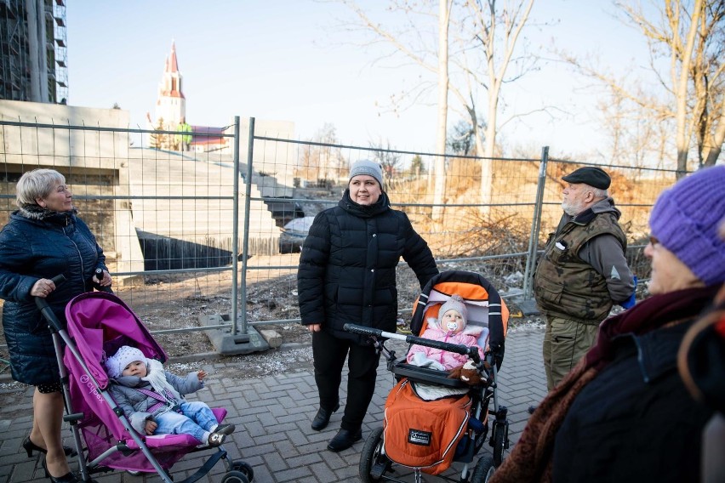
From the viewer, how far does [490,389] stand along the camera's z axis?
3.29 m

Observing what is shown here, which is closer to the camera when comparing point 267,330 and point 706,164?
point 267,330

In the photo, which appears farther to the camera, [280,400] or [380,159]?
[380,159]

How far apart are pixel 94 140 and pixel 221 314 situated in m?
6.32

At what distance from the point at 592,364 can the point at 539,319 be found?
21.1ft

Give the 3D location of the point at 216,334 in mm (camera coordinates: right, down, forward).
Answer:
(-1639, 1046, 5480)

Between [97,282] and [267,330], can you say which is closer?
[97,282]

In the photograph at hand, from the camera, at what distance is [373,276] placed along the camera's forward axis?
11.7 ft

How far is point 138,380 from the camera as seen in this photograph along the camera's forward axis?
2.83 meters

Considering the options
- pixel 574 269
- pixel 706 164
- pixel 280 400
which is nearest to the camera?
pixel 574 269

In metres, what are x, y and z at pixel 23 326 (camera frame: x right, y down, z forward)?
(-2.04, 0.51, 2.93)

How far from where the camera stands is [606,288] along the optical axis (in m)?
3.40

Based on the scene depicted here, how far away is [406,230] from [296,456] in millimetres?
1866

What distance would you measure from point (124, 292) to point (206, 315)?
94.1 inches

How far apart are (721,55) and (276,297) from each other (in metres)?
14.1

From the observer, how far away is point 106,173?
35.3 ft

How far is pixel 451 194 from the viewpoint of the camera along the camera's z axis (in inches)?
320

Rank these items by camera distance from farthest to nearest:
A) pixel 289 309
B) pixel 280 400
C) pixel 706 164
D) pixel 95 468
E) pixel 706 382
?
pixel 706 164
pixel 289 309
pixel 280 400
pixel 95 468
pixel 706 382

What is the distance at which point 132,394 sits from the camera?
9.19ft

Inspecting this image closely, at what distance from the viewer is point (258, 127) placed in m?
16.9

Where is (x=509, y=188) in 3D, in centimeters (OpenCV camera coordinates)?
(241, -87, 802)

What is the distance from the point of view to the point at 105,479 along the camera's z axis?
3209mm

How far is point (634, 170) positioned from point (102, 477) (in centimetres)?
892
